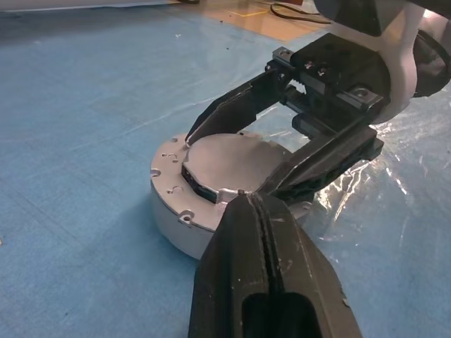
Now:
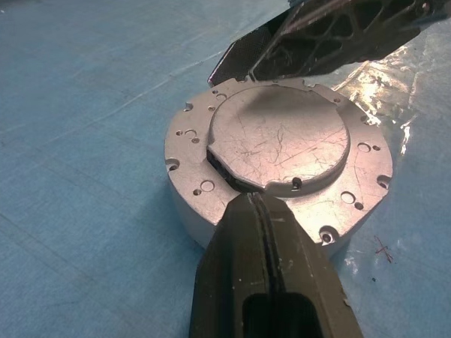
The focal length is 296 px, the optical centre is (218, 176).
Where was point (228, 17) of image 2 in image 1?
[226, 69]
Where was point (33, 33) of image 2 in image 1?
[62, 62]
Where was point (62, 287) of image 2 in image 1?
[71, 255]
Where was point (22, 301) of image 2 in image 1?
[39, 261]
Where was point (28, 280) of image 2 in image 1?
[45, 248]
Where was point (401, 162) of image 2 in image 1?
[345, 198]
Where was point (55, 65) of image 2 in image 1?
[78, 91]
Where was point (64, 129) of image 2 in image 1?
[82, 142]
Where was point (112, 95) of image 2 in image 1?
[122, 121]
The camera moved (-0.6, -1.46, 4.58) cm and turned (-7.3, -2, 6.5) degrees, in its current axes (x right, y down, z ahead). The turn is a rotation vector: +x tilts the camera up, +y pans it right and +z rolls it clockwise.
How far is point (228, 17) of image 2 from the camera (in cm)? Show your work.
Match in image 1: (226, 69)
Lens distortion: small
Without the rotation = (226, 69) rotated by (7.3, 2, -6.5) degrees = (222, 23)
Disparity in x = 222 - 228 = -6 px, too small to triangulate
Depth ≈ 34.9 cm
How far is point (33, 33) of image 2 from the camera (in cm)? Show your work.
Match in image 1: (62, 62)
Lens distortion: too large to triangulate
Depth ≈ 29.7 cm
